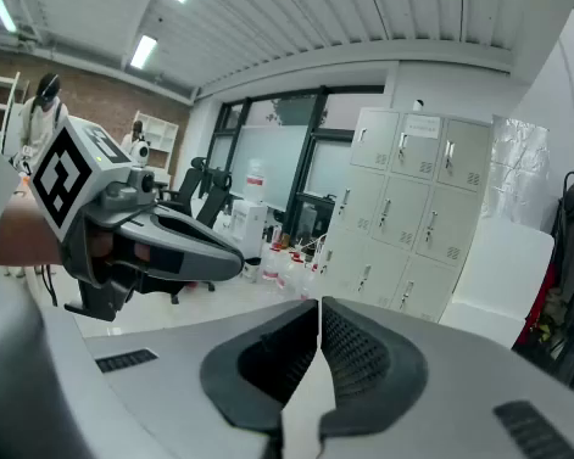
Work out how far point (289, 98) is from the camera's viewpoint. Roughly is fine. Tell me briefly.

About 2.5 metres.

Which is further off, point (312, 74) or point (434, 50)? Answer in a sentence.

Point (312, 74) is more distant.

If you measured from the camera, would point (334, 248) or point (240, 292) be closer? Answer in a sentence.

Point (334, 248) is closer.

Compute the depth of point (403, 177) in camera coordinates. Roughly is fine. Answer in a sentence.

I'd say 1.0 metres.

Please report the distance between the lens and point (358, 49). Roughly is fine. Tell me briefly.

Looks like 1.4 metres.

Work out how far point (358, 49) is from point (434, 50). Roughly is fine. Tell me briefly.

0.8 metres

